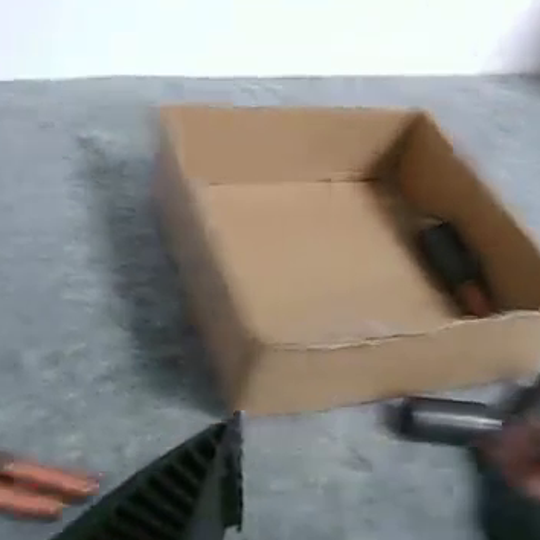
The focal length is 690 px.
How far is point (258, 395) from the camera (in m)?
0.227
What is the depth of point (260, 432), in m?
0.230
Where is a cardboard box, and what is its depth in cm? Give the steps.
Location: (321, 313)
Edge pixels: (179, 267), (509, 216)
Size in the image = sqrt((509 - 179)**2 + (267 - 216)**2) = 334 px
Real size ~ 13.7 cm
Depth = focal length * real size / size in the image = 690 * 13.7 / 334 = 28.3 cm
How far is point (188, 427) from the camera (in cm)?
22.6
